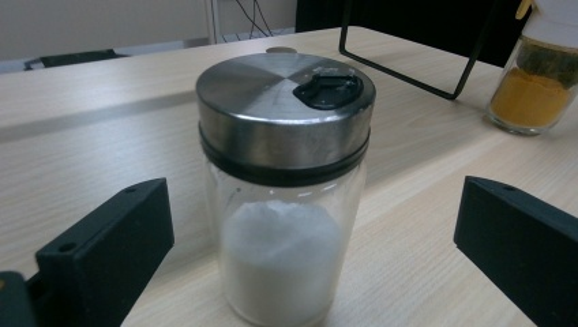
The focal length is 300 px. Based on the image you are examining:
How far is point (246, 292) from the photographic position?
143 millimetres

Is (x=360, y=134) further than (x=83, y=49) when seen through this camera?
No

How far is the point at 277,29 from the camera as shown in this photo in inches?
67.59

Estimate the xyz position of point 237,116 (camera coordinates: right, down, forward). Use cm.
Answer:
(-1.6, -1.5, 9.2)

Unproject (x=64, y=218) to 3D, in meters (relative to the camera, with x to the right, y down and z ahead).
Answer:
(-0.164, 0.040, 0.214)

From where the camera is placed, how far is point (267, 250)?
12.1cm

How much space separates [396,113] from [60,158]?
0.365 meters

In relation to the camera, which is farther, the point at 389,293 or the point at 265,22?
the point at 265,22

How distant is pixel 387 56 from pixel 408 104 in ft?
0.688

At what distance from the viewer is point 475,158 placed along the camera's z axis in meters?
0.303

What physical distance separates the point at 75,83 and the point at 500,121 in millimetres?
551

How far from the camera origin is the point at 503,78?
0.351 metres

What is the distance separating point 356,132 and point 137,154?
0.245 meters

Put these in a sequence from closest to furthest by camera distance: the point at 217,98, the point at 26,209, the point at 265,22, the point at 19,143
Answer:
the point at 217,98
the point at 26,209
the point at 19,143
the point at 265,22

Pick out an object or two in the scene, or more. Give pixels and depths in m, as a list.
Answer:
- salt jar (286, 184): 0.103 m

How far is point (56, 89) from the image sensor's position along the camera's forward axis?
0.381 metres

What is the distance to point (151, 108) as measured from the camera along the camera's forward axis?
1.163 feet

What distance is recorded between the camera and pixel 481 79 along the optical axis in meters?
0.490
